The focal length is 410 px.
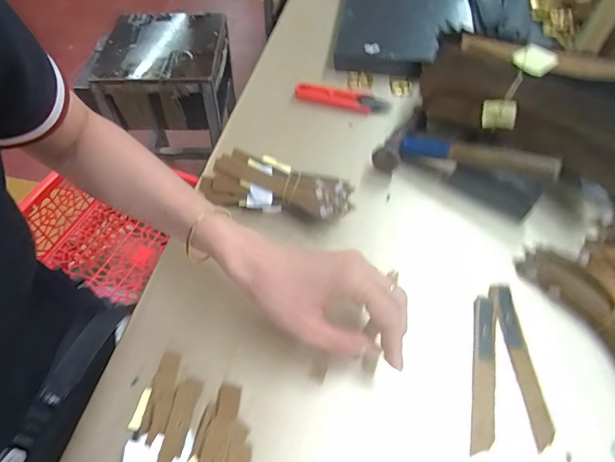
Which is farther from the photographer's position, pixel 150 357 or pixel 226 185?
pixel 226 185

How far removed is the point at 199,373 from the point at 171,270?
0.319 feet

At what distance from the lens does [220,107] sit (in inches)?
39.74

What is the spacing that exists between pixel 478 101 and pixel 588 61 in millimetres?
96

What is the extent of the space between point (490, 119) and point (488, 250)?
5.30 inches

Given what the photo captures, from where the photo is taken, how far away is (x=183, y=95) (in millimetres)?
937

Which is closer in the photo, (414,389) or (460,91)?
(414,389)

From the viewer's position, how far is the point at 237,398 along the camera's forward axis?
315 millimetres

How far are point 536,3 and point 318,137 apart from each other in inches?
13.62

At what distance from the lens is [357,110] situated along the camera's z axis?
20.10 inches

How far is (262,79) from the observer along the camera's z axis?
0.530 meters

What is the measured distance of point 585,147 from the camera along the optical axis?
15.73 inches

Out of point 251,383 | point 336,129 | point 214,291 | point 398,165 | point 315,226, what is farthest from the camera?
point 336,129

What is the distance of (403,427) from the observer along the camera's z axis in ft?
1.058

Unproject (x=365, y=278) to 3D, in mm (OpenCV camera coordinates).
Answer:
(39, 34, 298)

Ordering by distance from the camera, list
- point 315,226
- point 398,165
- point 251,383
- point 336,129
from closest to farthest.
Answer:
point 251,383
point 315,226
point 398,165
point 336,129

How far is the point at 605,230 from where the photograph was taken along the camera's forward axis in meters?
0.408

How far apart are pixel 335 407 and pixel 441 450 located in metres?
0.080

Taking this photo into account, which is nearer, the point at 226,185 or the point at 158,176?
the point at 158,176

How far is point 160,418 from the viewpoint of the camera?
0.292 metres

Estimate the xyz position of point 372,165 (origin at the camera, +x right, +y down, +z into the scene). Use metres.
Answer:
(0.068, -0.071, 0.457)

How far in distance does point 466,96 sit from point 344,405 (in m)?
0.316

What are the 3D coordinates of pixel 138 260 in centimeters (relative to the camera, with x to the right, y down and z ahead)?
(-33.4, 5.7, 78.0)
